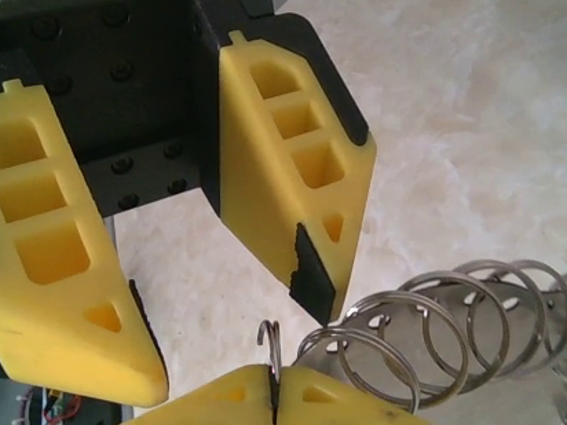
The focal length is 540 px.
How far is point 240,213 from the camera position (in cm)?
14.5

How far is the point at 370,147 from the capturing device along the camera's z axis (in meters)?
0.12

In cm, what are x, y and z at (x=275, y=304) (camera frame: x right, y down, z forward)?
(-0.6, 7.2, 42.7)

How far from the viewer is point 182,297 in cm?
50.7

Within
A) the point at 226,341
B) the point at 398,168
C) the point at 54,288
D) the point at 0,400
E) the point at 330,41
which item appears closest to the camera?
the point at 54,288

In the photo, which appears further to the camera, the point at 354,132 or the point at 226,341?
the point at 226,341

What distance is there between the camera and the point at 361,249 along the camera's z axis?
1.315 ft

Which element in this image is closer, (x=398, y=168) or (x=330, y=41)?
(x=398, y=168)

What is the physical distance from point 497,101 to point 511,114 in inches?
0.70

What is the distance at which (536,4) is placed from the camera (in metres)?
0.40

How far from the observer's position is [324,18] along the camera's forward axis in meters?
0.58

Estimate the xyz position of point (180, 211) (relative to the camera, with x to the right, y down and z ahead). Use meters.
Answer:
(-0.110, -0.002, 0.580)

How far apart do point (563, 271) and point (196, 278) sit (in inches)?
12.42

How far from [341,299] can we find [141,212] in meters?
0.56

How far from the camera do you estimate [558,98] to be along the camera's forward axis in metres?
0.36

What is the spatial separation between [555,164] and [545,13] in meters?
0.13

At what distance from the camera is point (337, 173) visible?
12.1 centimetres

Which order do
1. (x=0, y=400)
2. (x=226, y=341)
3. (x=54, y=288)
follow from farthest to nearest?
1. (x=0, y=400)
2. (x=226, y=341)
3. (x=54, y=288)

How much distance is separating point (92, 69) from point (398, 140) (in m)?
0.33

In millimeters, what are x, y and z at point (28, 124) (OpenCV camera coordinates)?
(-50, -17, 105)

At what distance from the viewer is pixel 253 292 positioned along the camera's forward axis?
0.45 metres

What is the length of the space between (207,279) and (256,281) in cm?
6.4

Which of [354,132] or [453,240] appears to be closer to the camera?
[354,132]
